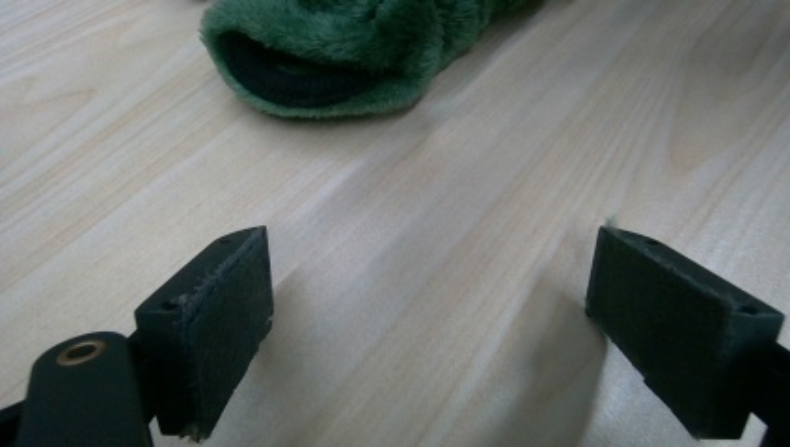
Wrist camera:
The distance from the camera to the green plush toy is 124 millimetres.
